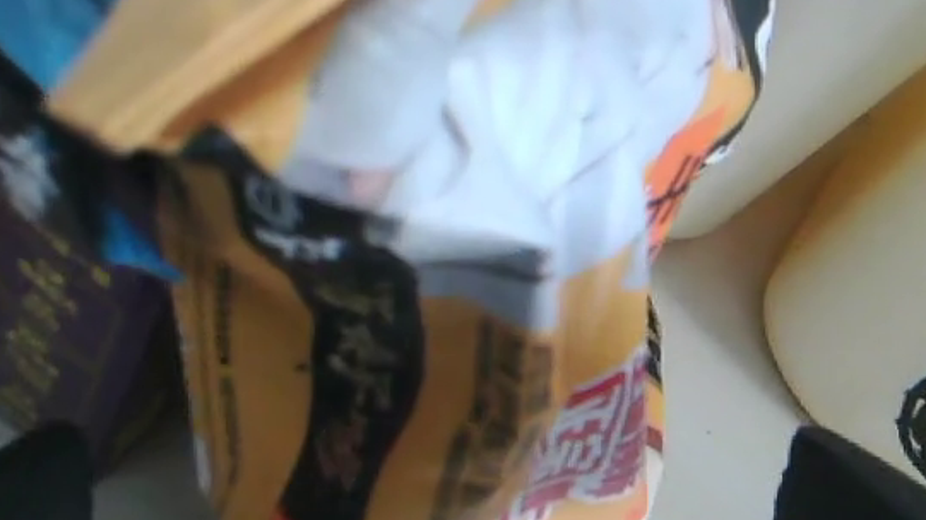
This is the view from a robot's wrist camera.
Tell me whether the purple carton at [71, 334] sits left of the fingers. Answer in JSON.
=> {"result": true}
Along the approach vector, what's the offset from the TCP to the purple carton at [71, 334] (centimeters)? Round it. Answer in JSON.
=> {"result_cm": 2}
